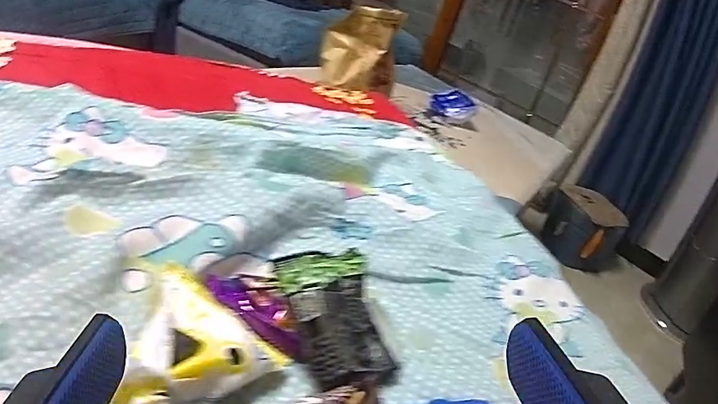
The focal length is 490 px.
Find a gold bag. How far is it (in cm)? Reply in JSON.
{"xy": [360, 48], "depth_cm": 104.5}
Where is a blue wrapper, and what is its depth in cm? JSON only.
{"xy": [452, 103], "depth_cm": 131.1}
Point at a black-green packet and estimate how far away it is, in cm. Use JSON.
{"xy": [337, 320], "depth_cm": 22.9}
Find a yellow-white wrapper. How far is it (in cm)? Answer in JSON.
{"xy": [193, 368], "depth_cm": 18.5}
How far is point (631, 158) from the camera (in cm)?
175.1
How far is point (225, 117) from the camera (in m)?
0.466
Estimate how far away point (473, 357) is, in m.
0.276
